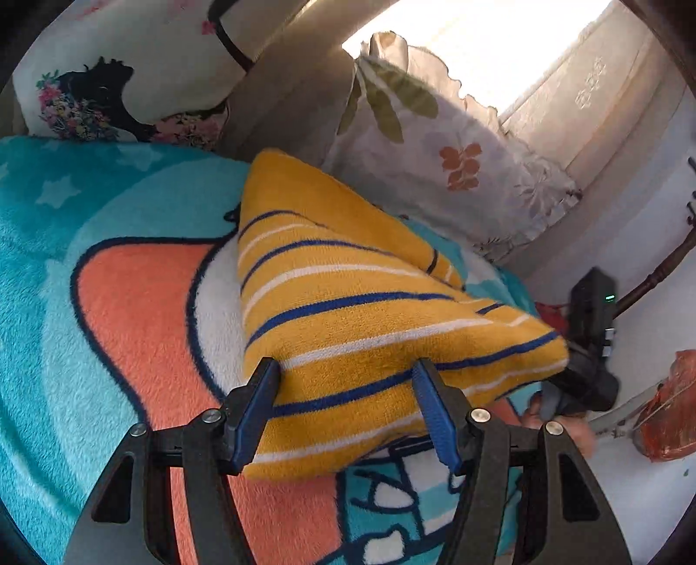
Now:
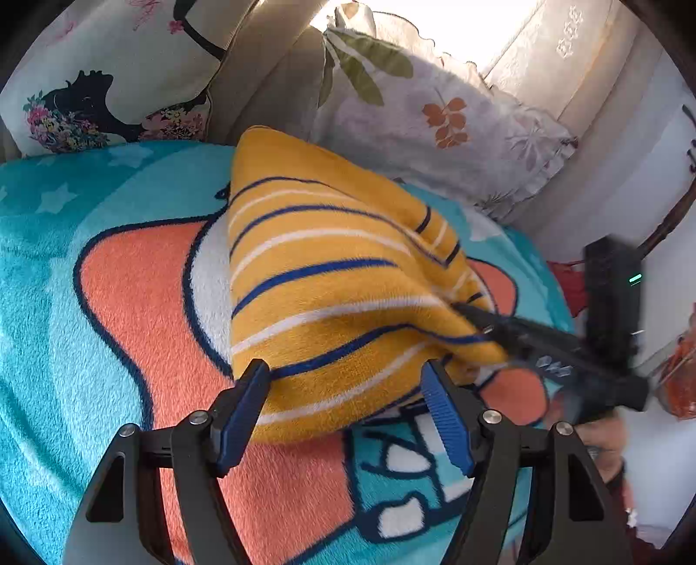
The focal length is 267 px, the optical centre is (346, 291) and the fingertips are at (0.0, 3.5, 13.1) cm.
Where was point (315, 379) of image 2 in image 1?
[321, 419]
